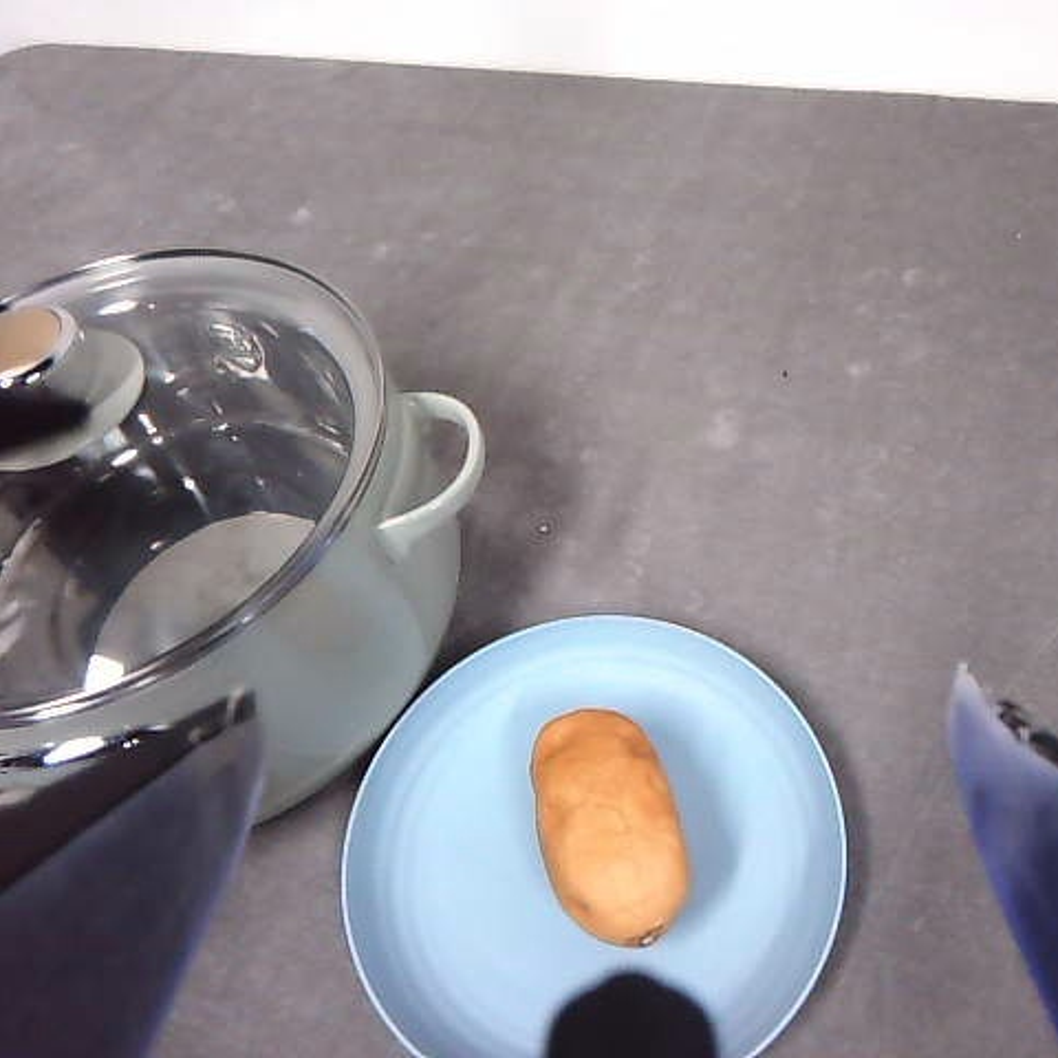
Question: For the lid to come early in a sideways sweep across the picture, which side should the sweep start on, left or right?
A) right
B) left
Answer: B)

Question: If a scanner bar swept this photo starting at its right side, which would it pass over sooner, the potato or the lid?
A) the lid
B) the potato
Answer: B)

